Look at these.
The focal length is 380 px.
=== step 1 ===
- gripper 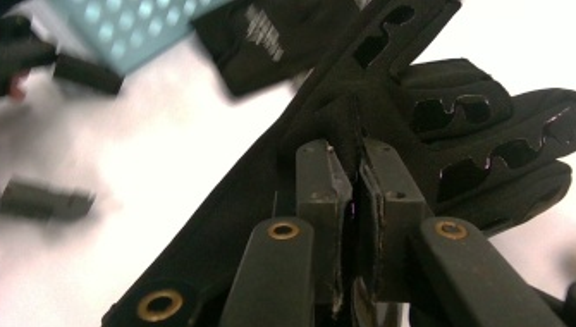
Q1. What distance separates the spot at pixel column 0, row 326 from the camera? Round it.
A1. roughly 20 centimeters

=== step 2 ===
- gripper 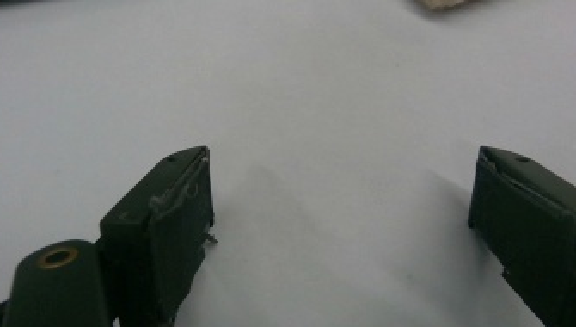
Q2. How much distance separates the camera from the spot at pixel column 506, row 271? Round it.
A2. roughly 8 centimeters

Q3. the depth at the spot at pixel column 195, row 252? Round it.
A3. roughly 8 centimeters

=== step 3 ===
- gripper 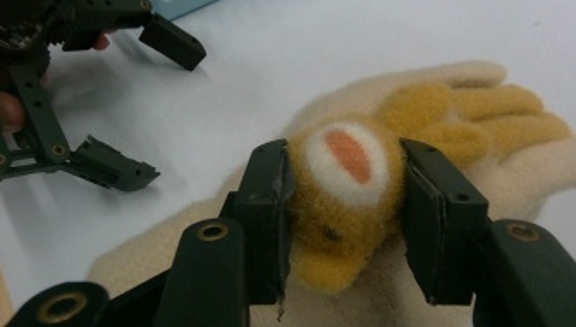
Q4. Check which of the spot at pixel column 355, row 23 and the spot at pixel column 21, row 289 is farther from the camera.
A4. the spot at pixel column 355, row 23

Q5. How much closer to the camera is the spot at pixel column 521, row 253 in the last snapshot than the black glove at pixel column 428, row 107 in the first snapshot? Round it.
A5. 6 centimeters

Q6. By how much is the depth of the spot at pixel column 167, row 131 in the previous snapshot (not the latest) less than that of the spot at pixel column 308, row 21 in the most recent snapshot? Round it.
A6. 16 centimeters

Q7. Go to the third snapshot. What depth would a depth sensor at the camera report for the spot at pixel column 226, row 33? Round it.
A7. roughly 29 centimeters

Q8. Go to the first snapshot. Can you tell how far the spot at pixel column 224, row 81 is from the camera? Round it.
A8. roughly 25 centimeters

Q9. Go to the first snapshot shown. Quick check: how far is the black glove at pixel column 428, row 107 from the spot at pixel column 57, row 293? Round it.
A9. roughly 21 centimeters

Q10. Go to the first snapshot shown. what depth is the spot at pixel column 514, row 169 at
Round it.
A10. roughly 12 centimeters

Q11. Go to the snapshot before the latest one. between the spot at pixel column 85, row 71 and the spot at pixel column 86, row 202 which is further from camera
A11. the spot at pixel column 85, row 71

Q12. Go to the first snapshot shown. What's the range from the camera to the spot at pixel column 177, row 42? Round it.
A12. roughly 29 centimeters

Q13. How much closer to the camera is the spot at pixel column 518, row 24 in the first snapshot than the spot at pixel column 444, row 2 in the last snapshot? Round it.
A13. 5 centimeters

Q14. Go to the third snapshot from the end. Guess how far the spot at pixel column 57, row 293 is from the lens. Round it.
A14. roughly 20 centimeters

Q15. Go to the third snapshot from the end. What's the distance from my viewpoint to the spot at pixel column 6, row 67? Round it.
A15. roughly 22 centimeters

